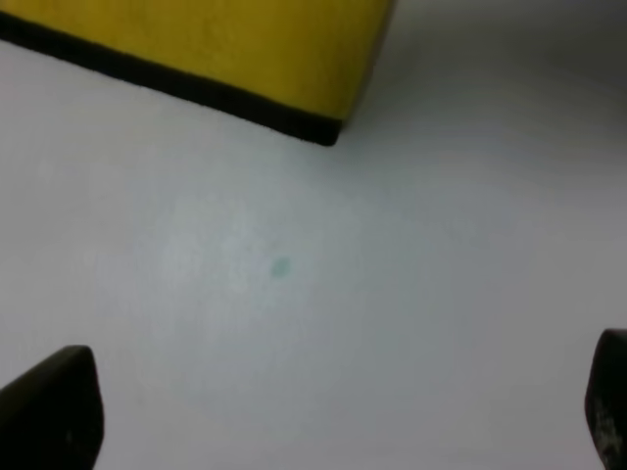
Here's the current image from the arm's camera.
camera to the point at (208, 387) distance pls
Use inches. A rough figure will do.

10

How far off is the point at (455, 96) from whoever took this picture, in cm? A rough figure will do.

20

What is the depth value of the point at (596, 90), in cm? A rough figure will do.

20

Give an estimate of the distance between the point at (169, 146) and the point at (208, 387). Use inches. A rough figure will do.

4

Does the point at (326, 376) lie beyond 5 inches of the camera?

Yes.

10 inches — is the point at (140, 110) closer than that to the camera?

Yes.

